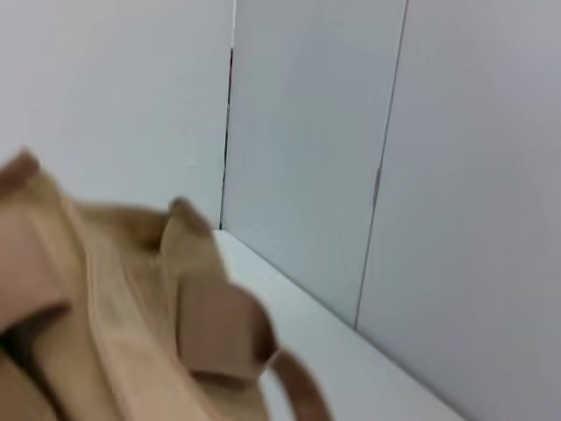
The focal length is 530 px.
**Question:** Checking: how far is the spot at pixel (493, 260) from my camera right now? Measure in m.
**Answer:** about 0.512 meters

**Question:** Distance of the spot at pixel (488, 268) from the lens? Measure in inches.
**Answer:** about 20.4 inches

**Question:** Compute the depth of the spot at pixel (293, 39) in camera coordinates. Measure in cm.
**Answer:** about 76.9 centimeters

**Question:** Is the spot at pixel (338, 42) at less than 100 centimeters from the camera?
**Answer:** yes

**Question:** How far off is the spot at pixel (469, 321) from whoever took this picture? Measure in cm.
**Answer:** about 54.1 centimeters

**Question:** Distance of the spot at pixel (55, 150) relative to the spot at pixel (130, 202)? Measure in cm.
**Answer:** about 14.4 centimeters

